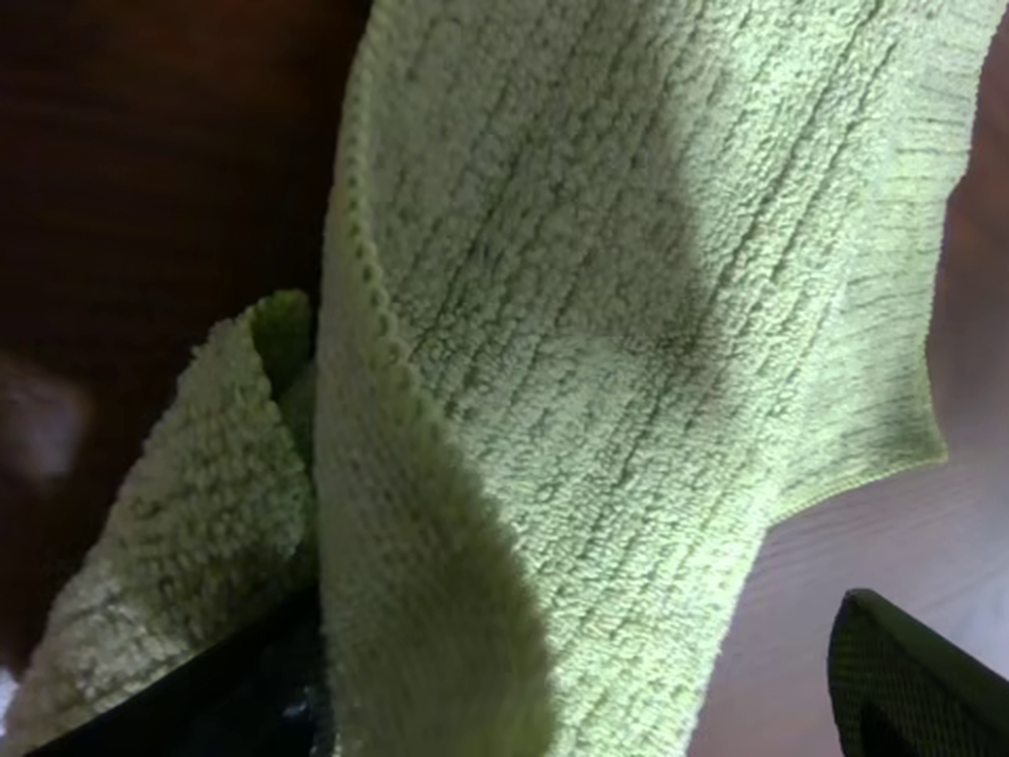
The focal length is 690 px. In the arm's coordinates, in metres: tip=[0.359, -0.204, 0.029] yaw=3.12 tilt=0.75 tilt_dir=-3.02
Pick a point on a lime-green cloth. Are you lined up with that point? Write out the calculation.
Lime-green cloth: pixel (646, 175)
Spot straight below the gripper: (428, 507)
Offset right in the image ≈ 0.035 m
Offset up in the image ≈ 0.057 m
Image right, in the arm's axes = (cos(yaw), sin(yaw)) = (cos(3.12), sin(3.12)) = (-1.000, 0.022)
Image up, in the arm's axes = (-sin(yaw), cos(yaw)) = (-0.022, -1.000)
Move = offset right × image right + offset up × image up = 0.035 × (-1.000, 0.022) + 0.057 × (-0.022, -1.000) = (-0.036, -0.056) m
New position = tip + move = (0.359, -0.204) + (-0.036, -0.056) = (0.323, -0.260) m
Distance to move = √((-0.036)² + (-0.056)²) = 0.067 m
Lined up (within 0.02 m)? 0.067 ≥ 0.02, so no
